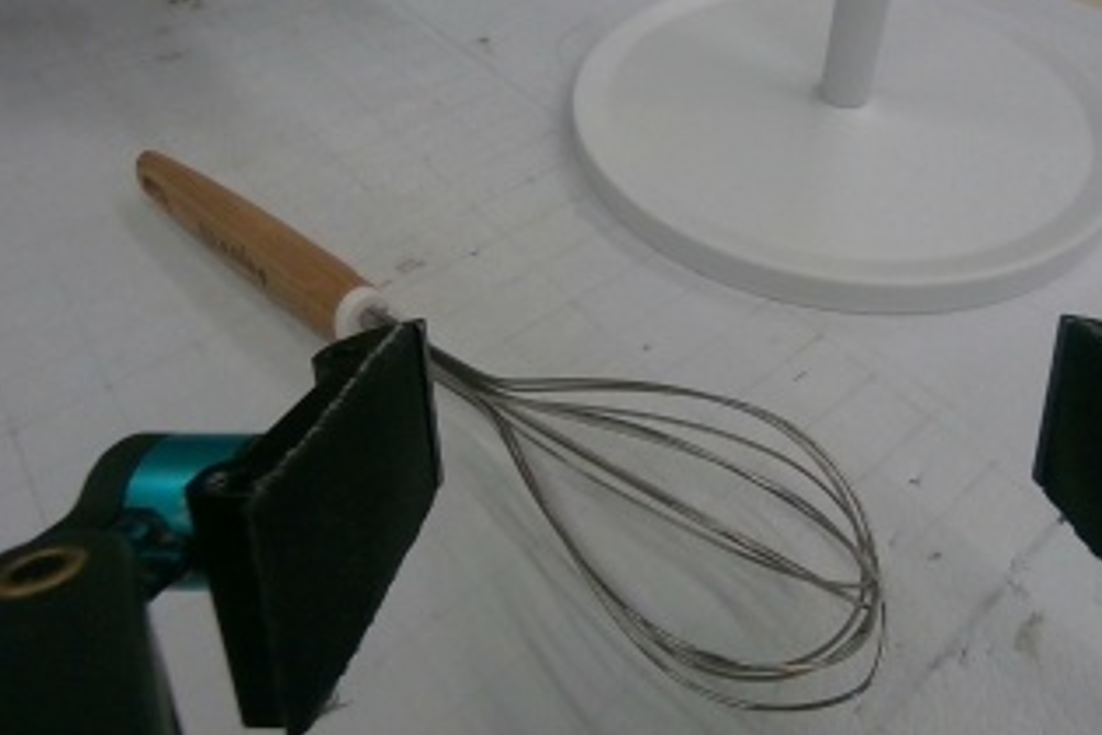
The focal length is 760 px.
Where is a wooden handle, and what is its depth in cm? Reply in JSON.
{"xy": [267, 250], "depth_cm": 21.6}
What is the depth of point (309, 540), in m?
0.070
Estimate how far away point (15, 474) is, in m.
0.191
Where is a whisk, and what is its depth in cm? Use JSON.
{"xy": [551, 414], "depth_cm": 20.5}
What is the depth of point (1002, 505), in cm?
18.7
